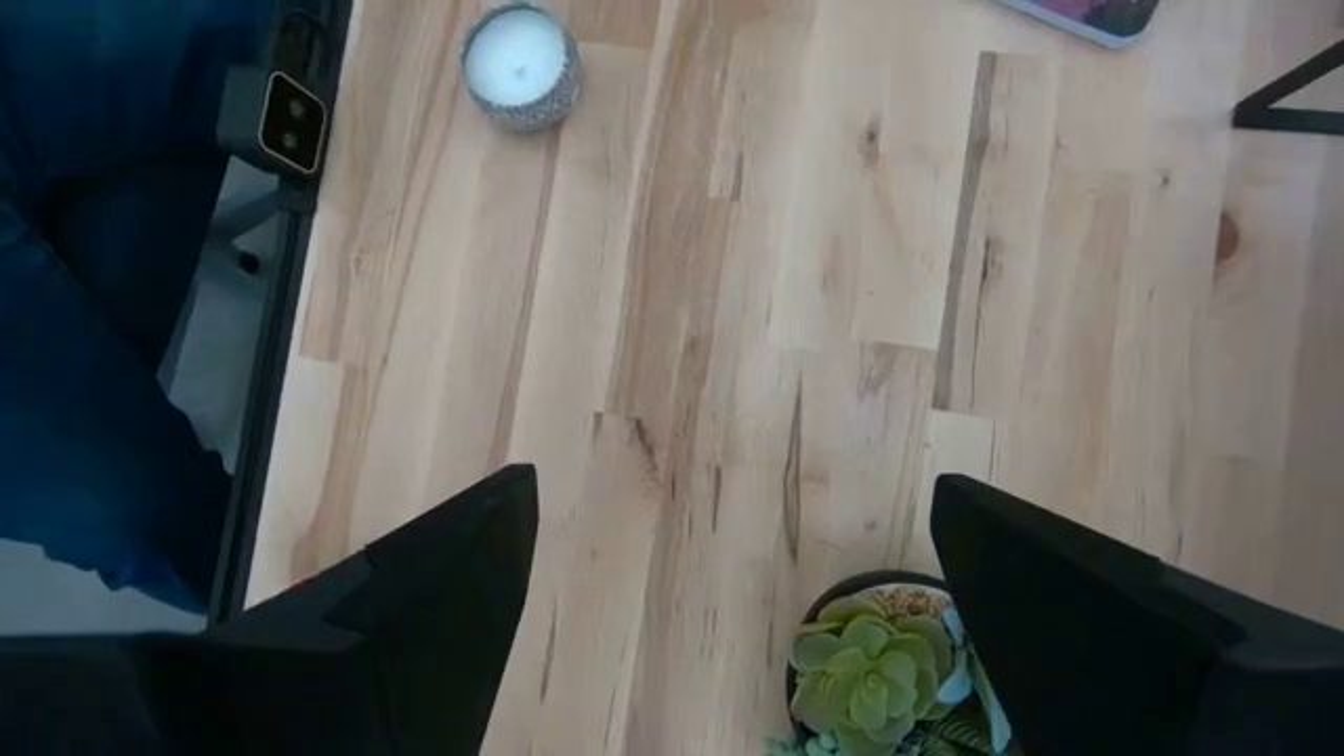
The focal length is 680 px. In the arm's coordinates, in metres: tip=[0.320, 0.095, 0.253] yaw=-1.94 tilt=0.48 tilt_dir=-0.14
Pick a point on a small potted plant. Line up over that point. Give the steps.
Small potted plant: pixel (876, 673)
Going straight down, the gripper lands at: (754, 471)
Gap right in the picture ≈ 0.051 m
Gap up in the picture ≈ -0.081 m
Picture right, in the arm's axes = (cos(yaw), sin(yaw)) = (cos(-1.94), sin(-1.94)) = (-0.361, -0.933)
Picture up, in the arm's axes = (-sin(yaw), cos(yaw)) = (0.933, -0.361)
Move = gap right * picture right + gap up * picture up = 0.051 * (-0.361, -0.933) + (-0.081) * (0.933, -0.361) = (-0.094, -0.018) m
Target = tip + move = (0.320, 0.095) + (-0.094, -0.018) = (0.226, 0.077) m
Distance to move = sqrt((-0.094)^2 + (-0.018)^2) = 0.096 m
Lined up to begin with (within 0.02 m)? 0.096 >= 0.02, so no
